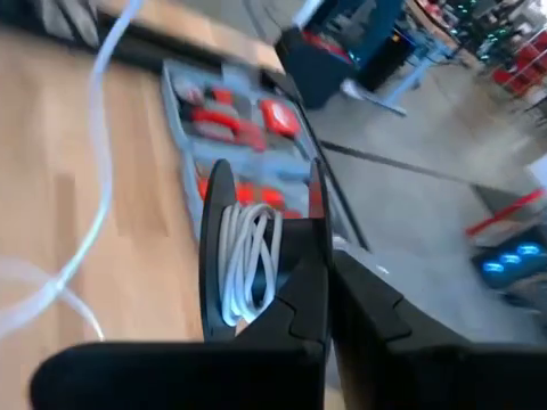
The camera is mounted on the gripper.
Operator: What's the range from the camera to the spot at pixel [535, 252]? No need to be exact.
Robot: 213 centimetres
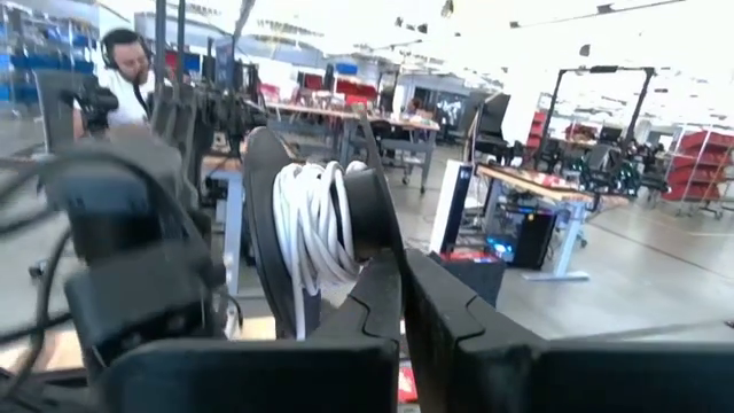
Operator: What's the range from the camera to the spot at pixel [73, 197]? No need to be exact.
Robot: 18 centimetres
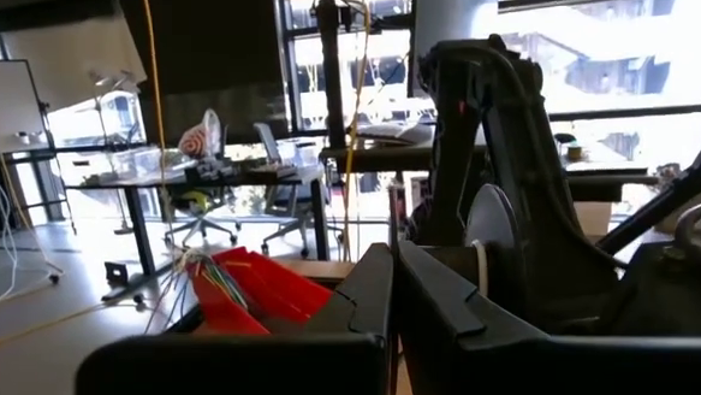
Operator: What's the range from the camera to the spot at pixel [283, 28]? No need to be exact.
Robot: 307 centimetres
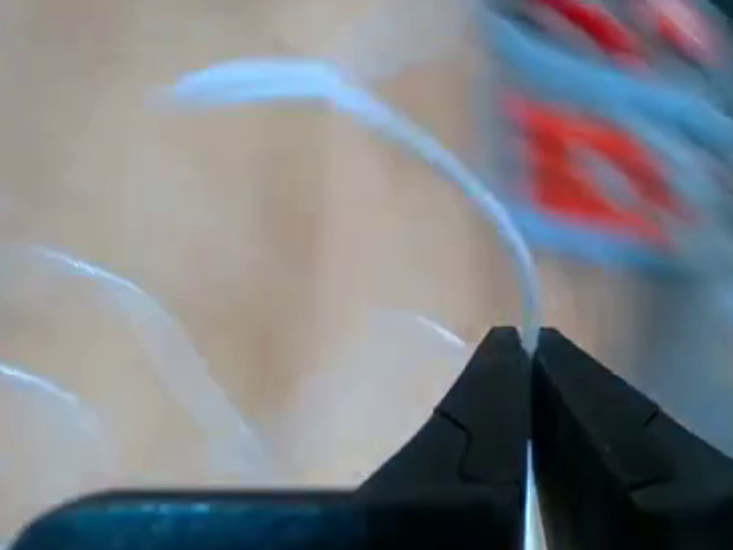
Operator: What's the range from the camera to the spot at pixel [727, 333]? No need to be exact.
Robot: 29 centimetres
